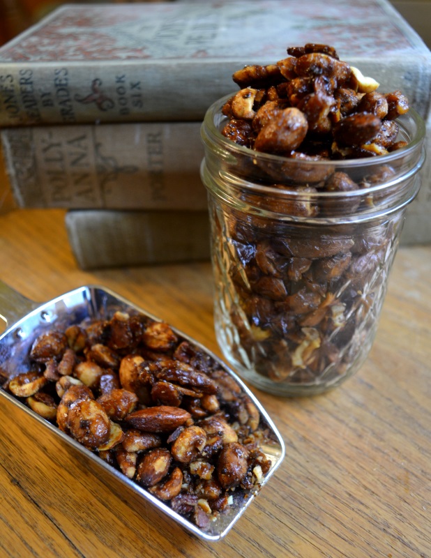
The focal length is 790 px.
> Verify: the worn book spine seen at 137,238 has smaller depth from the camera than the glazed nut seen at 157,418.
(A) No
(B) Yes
A
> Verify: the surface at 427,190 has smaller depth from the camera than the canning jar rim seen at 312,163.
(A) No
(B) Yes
A
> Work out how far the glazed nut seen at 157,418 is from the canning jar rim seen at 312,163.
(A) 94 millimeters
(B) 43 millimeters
A
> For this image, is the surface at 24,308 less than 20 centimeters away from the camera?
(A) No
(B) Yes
A
